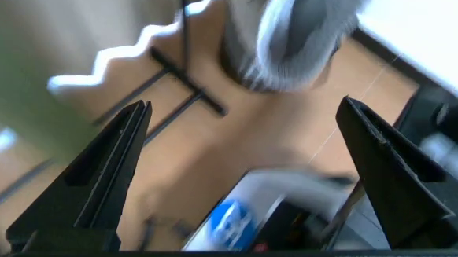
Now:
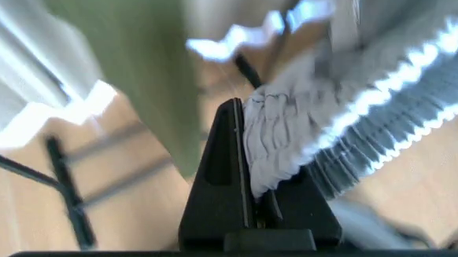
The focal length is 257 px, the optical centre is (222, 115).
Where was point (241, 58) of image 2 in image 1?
[155, 51]
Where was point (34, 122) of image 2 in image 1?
out of view
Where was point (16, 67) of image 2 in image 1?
out of view
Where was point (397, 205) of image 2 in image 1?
[330, 152]
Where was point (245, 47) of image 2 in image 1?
[156, 37]
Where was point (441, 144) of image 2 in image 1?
[353, 88]
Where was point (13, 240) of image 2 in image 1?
out of view
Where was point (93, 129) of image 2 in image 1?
[1, 165]
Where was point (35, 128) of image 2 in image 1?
out of view
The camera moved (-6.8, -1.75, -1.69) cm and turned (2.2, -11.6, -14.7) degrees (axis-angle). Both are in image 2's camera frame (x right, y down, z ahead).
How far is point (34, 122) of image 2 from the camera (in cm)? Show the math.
Same point in image 1: out of view, so can't triangulate
Depth ≈ 90.3 cm
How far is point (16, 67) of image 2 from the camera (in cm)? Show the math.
Same point in image 1: out of view, so can't triangulate
Depth ≈ 68.4 cm
